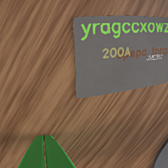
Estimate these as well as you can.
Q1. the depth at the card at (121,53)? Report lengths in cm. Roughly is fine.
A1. 12 cm

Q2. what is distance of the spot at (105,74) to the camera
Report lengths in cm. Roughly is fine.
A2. 12 cm

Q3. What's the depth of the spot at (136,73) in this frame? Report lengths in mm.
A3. 129 mm

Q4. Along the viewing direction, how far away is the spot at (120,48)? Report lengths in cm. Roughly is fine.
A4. 12 cm

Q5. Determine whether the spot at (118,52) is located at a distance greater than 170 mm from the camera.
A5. no

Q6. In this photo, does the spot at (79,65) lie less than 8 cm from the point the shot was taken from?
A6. no

